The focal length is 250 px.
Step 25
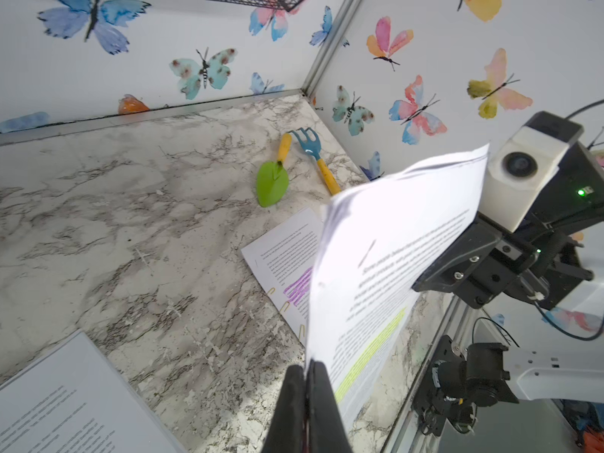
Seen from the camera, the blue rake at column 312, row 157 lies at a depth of 679 mm.
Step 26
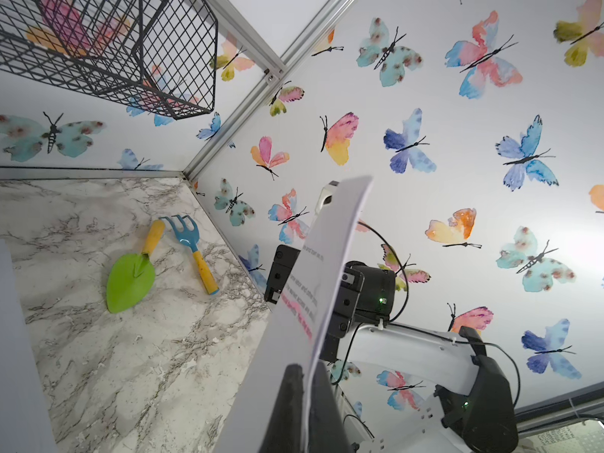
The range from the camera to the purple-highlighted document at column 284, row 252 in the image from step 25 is 507 mm.
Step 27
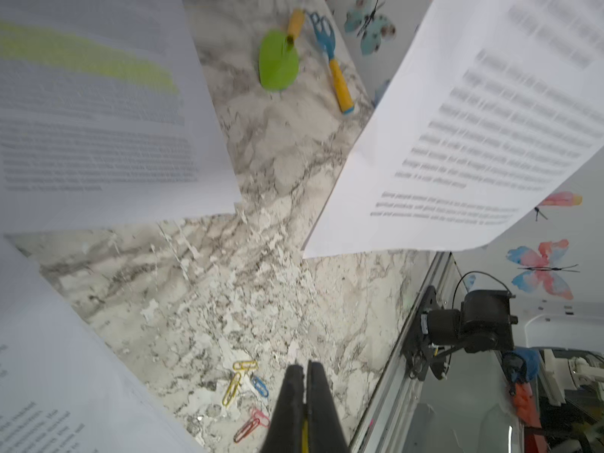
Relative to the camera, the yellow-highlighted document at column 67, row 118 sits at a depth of 215 mm.
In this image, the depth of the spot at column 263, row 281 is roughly 301 mm.
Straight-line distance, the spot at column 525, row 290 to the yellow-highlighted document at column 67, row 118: 945 mm.
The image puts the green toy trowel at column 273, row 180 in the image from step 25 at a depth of 546 mm.
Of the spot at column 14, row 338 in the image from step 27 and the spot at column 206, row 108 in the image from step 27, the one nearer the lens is the spot at column 14, row 338 in the image from step 27.
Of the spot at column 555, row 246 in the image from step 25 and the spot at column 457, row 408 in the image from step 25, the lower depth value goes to the spot at column 555, row 246 in the image from step 25.
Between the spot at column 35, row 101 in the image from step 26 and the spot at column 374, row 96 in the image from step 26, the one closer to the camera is the spot at column 35, row 101 in the image from step 26.
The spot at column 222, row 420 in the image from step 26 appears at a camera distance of 449 mm.
